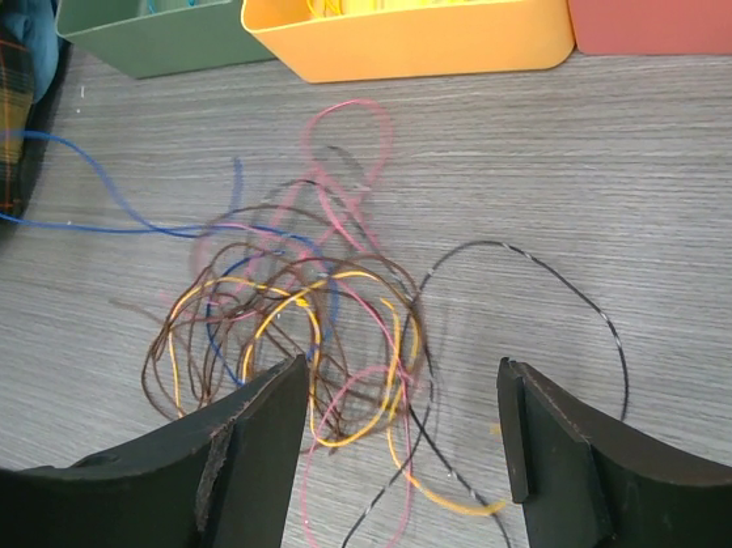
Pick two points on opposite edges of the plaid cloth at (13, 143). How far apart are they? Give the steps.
Real span ≈ 14.3 cm
Edges: (13, 37), (13, 213)
Span in pixels = 213 - 37 = 176 px
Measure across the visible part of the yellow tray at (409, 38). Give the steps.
Real span ≈ 17.3 cm
Edges: (259, 41), (572, 41)
Span in pixels = 572 - 259 = 313 px
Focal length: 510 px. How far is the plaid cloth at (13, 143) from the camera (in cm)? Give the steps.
Distance = focal length × real span / span in pixels = 510 × 14.3 / 176 = 41.4 cm
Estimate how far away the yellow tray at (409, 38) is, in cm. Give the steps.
Distance = focal length × real span / span in pixels = 510 × 17.3 / 313 = 28.2 cm
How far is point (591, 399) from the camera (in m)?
0.243
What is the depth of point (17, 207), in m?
0.444
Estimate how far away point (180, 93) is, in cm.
39.0
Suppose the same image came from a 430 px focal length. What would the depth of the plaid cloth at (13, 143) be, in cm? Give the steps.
Distance = focal length × real span / span in pixels = 430 × 14.3 / 176 = 34.9 cm
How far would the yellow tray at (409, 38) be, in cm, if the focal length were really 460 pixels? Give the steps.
Distance = focal length × real span / span in pixels = 460 × 17.3 / 313 = 25.4 cm
